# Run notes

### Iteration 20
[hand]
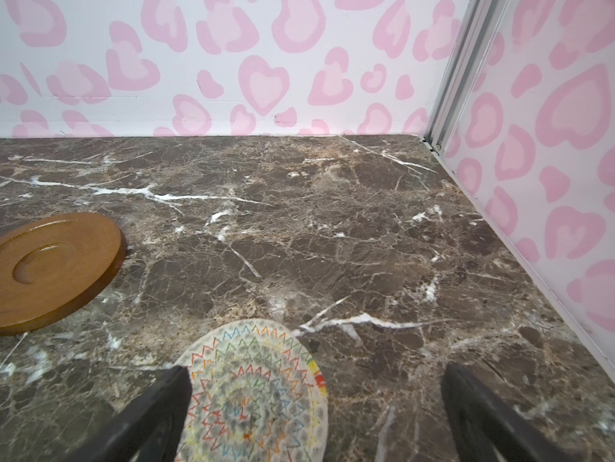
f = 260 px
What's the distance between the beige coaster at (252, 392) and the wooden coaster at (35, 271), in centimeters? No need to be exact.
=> 20 centimetres
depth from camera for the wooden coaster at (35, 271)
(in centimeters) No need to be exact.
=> 22 centimetres
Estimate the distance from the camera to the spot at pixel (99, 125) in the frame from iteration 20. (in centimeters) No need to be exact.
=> 40 centimetres
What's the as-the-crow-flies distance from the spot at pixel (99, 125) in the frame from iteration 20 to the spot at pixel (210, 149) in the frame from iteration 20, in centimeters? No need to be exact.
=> 19 centimetres

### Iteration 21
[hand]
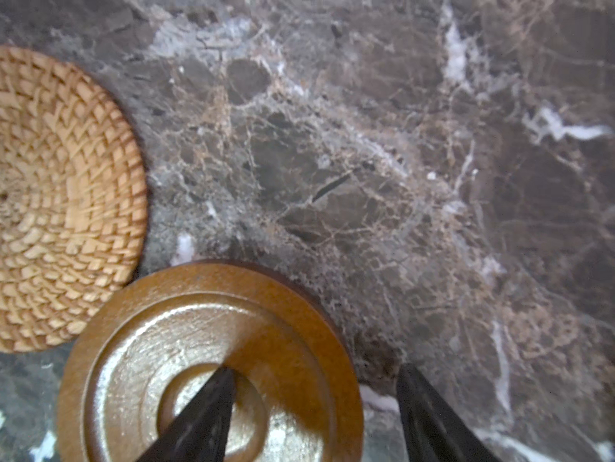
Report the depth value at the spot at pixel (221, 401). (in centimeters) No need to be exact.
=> 8 centimetres
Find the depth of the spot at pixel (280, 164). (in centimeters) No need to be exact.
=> 10 centimetres

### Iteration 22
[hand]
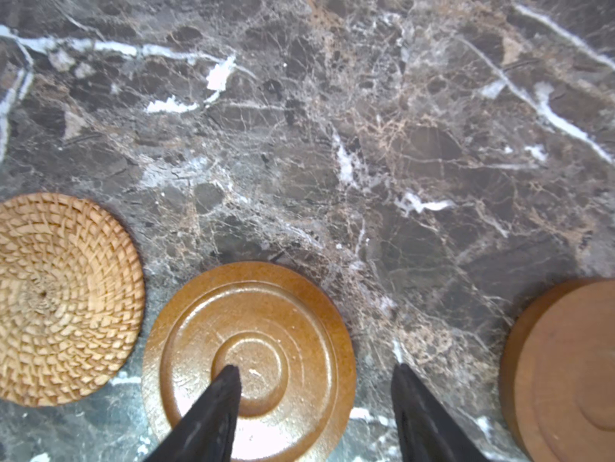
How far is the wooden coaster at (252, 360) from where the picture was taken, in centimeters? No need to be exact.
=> 14 centimetres

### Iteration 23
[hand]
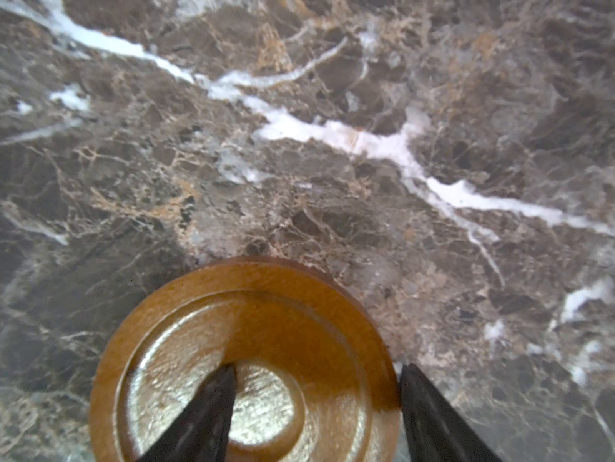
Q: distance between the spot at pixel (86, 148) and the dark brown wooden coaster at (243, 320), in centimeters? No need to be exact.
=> 8 centimetres

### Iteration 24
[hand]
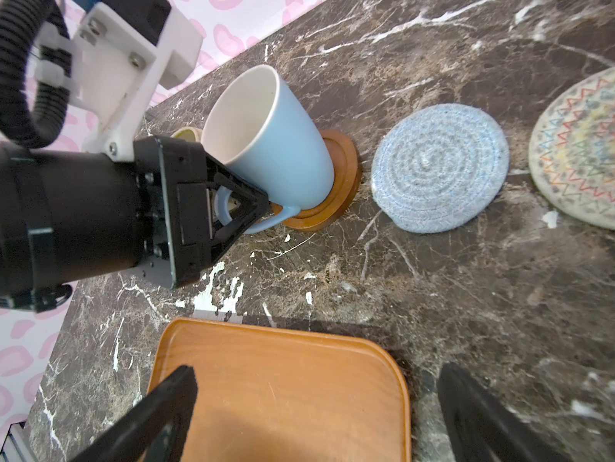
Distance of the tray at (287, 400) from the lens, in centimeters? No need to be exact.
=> 23 centimetres
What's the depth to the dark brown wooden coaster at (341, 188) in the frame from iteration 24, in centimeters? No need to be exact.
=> 25 centimetres
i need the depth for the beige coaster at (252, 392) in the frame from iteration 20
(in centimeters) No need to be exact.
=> 16 centimetres
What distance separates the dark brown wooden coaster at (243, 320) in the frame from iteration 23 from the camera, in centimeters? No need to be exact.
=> 9 centimetres
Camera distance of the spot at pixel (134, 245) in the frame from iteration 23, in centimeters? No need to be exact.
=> 10 centimetres
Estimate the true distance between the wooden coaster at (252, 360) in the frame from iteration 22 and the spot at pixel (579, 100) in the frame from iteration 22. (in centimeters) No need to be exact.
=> 23 centimetres
